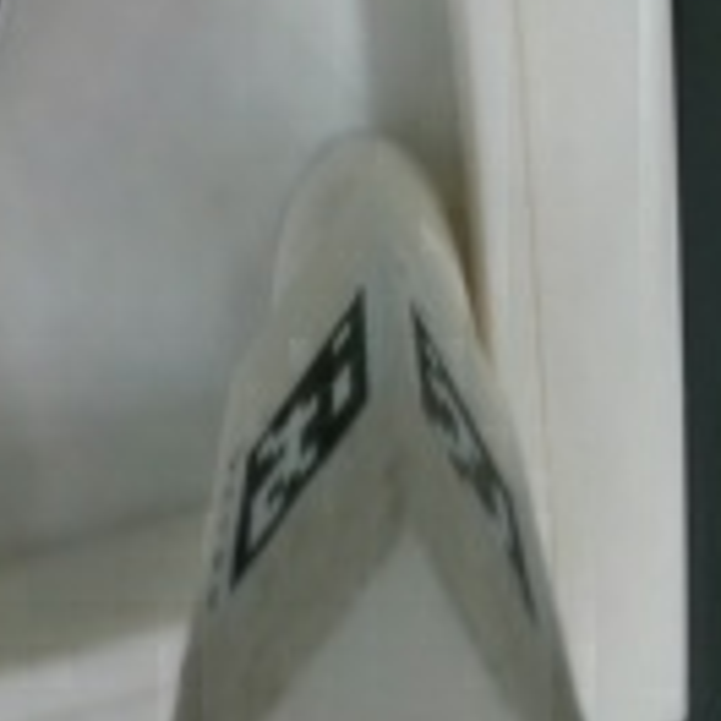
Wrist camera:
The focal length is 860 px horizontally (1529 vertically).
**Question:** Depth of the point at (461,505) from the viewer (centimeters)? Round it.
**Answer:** ~9 cm

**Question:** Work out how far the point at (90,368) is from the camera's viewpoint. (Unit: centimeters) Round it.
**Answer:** ~16 cm

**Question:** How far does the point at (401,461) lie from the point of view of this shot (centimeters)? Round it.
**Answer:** ~8 cm

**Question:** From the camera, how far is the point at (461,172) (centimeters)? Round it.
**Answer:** ~15 cm

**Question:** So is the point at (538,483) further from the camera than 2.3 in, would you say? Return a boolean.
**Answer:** True

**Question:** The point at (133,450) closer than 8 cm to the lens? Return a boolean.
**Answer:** False

